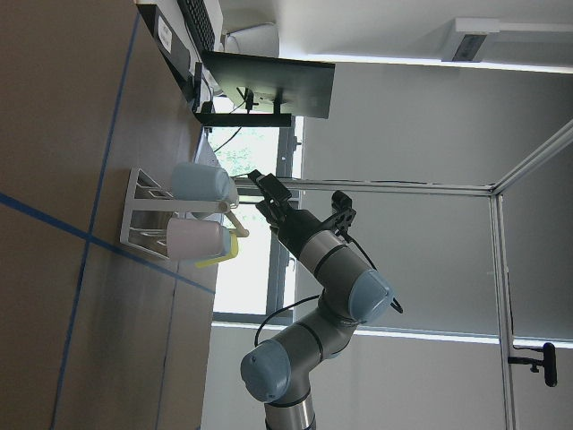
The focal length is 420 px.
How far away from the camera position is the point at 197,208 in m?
0.695

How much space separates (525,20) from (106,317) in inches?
103.40

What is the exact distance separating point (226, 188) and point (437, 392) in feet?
6.658

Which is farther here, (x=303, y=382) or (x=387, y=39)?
(x=387, y=39)

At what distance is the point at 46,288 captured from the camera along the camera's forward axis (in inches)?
20.06

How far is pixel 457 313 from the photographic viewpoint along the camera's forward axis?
2.432 metres

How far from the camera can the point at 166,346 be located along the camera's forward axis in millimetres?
942

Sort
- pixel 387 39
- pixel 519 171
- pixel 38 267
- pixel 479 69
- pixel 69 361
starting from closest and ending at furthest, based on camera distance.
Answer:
pixel 38 267, pixel 69 361, pixel 519 171, pixel 387 39, pixel 479 69

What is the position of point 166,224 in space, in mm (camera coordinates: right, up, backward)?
(-261, -15, -900)

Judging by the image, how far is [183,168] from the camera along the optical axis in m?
0.731

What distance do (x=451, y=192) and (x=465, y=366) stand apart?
4.412 feet

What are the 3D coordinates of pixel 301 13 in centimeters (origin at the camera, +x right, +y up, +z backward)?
(8.3, 117.5, -240.2)

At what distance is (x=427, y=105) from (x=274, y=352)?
8.368ft

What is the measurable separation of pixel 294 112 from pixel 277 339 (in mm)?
895

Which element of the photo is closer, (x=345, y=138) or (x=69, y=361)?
(x=69, y=361)

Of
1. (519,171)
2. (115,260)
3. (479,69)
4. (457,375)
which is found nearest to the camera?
(115,260)

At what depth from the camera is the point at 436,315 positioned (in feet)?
7.984

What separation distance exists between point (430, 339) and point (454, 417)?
0.409 m

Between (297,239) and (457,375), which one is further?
(457,375)

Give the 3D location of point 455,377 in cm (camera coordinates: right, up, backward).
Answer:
(91.7, -87.3, -226.7)

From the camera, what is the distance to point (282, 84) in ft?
3.601

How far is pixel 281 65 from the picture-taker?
3.214 feet

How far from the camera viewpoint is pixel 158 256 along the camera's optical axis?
0.854 metres
